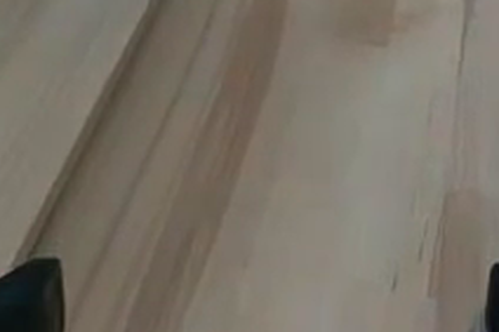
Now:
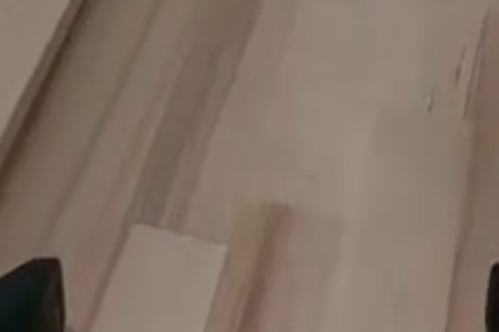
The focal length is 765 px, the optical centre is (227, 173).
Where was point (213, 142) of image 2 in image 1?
[187, 317]
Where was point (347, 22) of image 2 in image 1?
[316, 199]
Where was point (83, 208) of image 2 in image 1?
out of view
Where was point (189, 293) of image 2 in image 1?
out of view
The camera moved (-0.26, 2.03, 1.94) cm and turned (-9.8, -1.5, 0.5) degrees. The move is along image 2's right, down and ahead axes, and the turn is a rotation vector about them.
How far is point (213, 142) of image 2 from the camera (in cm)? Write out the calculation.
In image 1: (187, 317)
Lens distortion: small
With the camera's turn undone = (187, 317) rotated by (9.8, 1.5, -0.5) degrees = (208, 185)
Shift in y = 185 - 142 = 43 px
Pixels from centre = 185 - 173 = 12 px
Depth = (focal length * move down - pixels from centre * move ahead) / shift = (765 * 2.03 - 12 * 1.94) / 43 = (1552.95 - 23.28) / 43 = 1529.67 / 43 = 35.6 cm
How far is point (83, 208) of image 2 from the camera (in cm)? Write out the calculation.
In image 1: out of view, so can't triangulate
Depth ≈ 33.1 cm
